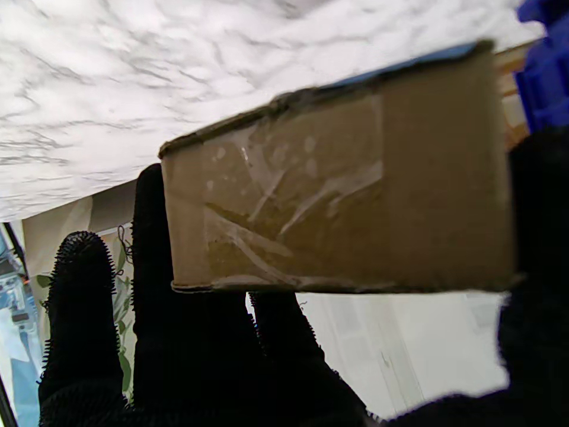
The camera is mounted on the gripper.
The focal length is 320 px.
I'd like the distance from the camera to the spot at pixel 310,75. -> That's 12.1 in.
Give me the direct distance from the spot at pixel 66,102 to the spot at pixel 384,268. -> Close to 9.3 in.
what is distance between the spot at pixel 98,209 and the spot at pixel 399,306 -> They're about 23.2 in apart.
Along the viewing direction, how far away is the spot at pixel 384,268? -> It's roughly 2.5 in from the lens.
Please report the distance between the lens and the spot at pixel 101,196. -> Close to 23.4 in.
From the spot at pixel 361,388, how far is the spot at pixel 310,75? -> It comes to 20.2 in.
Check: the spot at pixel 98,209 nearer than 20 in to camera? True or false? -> False
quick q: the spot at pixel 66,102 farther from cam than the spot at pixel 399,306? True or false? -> False
